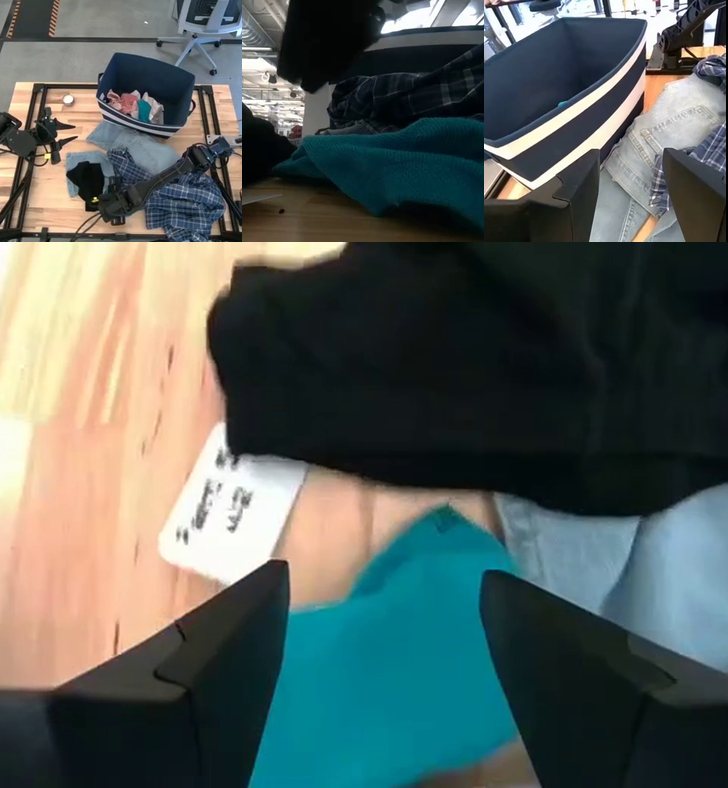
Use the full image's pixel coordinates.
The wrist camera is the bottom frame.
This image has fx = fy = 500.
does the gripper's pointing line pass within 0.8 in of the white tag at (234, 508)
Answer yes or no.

No

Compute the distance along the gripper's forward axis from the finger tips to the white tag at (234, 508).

Approx. 5.8 cm

